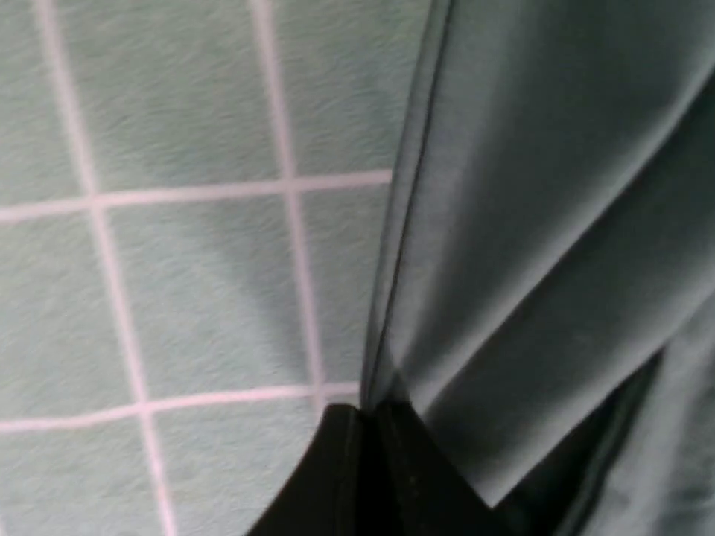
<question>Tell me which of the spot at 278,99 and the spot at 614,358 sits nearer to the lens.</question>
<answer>the spot at 278,99</answer>
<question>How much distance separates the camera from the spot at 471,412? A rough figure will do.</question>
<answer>16 cm</answer>
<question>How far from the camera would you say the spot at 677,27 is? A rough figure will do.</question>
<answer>13 cm</answer>
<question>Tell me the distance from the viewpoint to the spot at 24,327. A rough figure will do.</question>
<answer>14 cm</answer>
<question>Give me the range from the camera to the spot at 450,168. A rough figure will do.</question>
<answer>15 cm</answer>
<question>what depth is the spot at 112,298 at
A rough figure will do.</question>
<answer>14 cm</answer>
